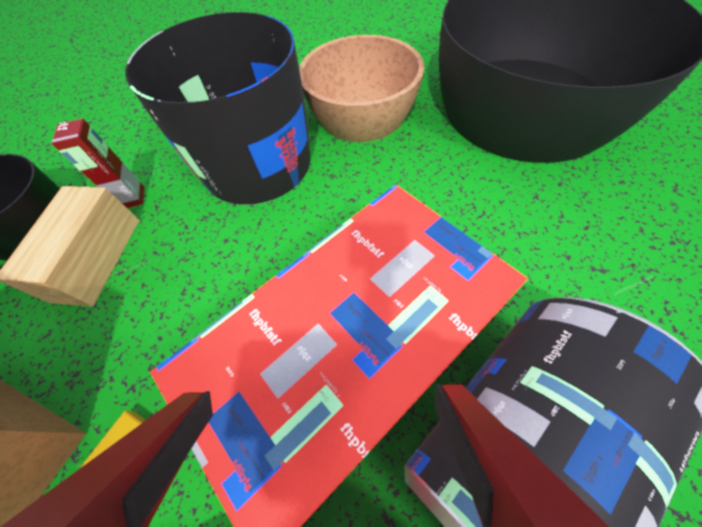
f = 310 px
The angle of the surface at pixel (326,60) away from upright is 10°.
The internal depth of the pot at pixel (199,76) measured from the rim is 0.09 m.
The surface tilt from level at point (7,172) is 86°.
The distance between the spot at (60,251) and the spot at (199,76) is 0.17 m.
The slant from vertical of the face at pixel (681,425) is 58°.
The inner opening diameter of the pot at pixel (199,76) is 0.11 m.
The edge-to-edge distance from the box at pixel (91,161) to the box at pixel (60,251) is 0.01 m.
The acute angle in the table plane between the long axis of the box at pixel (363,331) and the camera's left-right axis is 42°.
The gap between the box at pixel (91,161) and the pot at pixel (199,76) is 0.05 m.
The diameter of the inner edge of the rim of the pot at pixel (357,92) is 0.10 m.
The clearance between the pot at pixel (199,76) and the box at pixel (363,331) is 0.08 m.
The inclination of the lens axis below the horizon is 60°.
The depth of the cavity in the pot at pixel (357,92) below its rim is 0.04 m.
